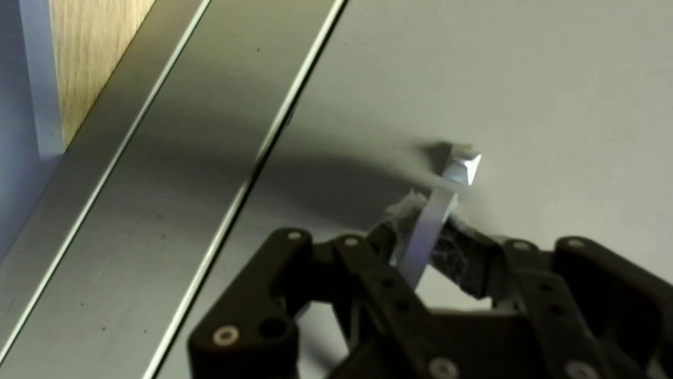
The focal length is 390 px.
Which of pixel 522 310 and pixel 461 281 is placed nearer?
pixel 522 310

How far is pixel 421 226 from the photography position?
13.8cm

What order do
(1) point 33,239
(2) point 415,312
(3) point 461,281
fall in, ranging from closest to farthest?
(2) point 415,312 < (3) point 461,281 < (1) point 33,239

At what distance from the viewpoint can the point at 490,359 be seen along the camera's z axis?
81mm

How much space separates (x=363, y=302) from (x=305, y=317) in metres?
0.016

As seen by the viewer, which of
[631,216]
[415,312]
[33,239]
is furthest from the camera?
[33,239]

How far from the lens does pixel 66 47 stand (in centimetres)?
22.3

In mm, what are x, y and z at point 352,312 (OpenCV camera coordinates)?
(4, 36, 114)

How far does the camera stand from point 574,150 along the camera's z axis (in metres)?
0.178

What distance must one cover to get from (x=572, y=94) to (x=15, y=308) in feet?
1.033

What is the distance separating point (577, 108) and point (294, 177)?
142mm

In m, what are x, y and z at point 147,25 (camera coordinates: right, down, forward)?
(-0.126, -0.109, 0.254)

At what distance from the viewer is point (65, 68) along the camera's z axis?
0.744 ft

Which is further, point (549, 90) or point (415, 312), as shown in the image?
point (549, 90)

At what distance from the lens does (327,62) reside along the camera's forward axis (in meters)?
0.220

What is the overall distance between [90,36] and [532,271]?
0.264 m

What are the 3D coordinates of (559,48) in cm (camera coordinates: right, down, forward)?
(11.0, -7.1, 19.2)

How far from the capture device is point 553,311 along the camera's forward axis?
0.285ft

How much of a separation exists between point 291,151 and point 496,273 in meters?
0.135

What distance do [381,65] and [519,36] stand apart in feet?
0.234

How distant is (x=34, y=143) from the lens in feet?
0.816

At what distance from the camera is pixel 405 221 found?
14.6 cm
